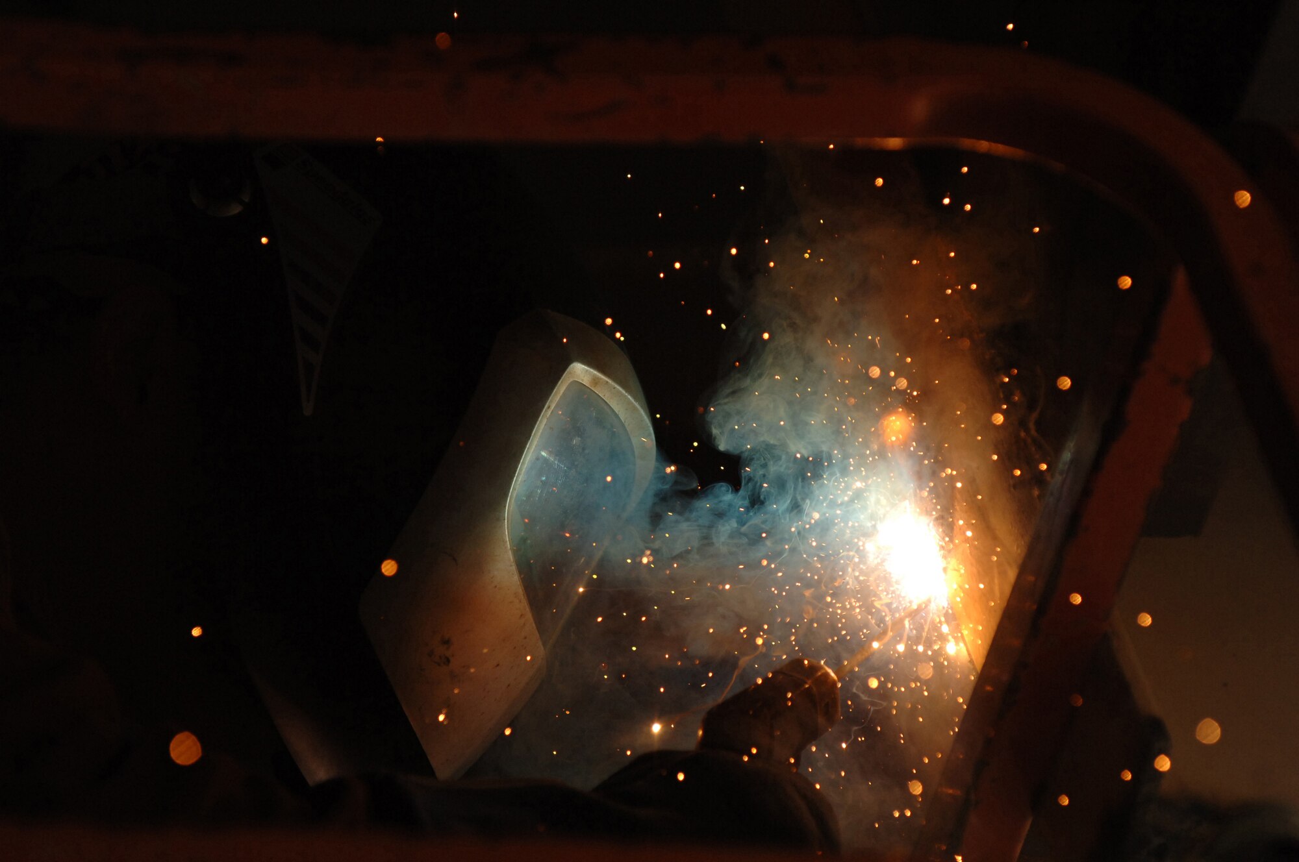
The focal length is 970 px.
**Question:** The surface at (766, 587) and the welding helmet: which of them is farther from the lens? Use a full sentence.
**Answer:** From the camera's viewpoint, the farther of the surface at (766, 587) and the welding helmet is the surface at (766, 587).

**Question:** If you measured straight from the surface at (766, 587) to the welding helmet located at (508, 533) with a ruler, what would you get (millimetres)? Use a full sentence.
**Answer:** The vector from the surface at (766, 587) to the welding helmet located at (508, 533) has a length of 263 millimetres.

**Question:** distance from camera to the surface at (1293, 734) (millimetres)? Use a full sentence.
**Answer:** The distance from the camera to the surface at (1293, 734) is 552 millimetres.

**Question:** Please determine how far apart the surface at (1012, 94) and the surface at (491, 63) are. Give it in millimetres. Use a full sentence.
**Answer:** A string stretched from the surface at (1012, 94) to the surface at (491, 63) would measure 180 millimetres.

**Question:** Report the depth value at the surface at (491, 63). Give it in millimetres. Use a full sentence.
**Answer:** From the look of it, the surface at (491, 63) is 321 millimetres from the camera.

